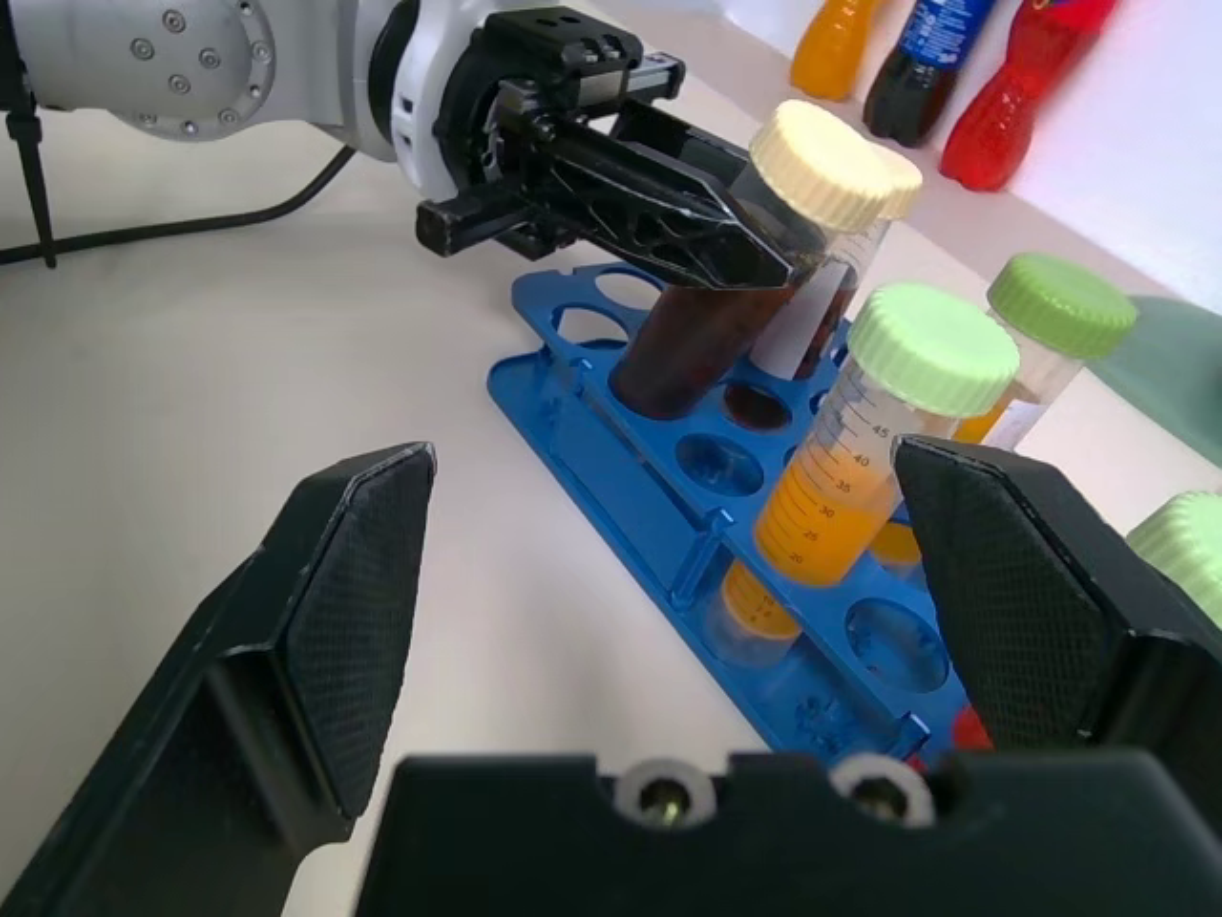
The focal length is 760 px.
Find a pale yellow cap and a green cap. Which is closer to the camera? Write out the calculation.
Pale yellow cap: at (808, 153), depth ~ 18.5 cm
Green cap: at (923, 342), depth ~ 14.5 cm
Depths: 14.5 < 18.5
Closer: green cap
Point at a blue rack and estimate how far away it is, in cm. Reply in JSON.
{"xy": [673, 491], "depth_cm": 21.4}
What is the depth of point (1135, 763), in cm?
4.8
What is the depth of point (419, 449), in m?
0.100
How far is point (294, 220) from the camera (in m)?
0.336
